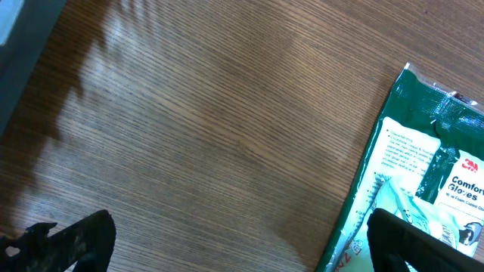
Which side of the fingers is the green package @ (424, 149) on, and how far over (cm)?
15.2 centimetres right, roughly.

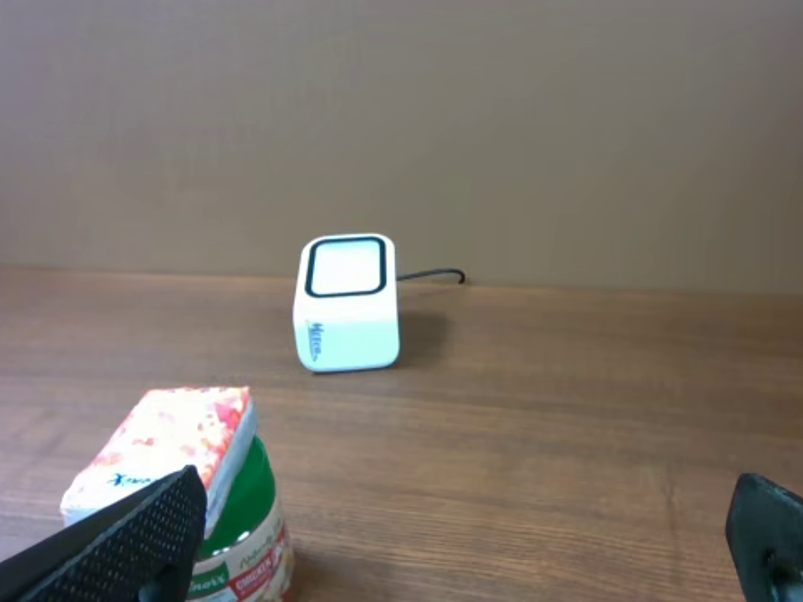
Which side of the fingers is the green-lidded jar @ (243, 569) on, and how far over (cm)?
10.2 centimetres left, roughly.

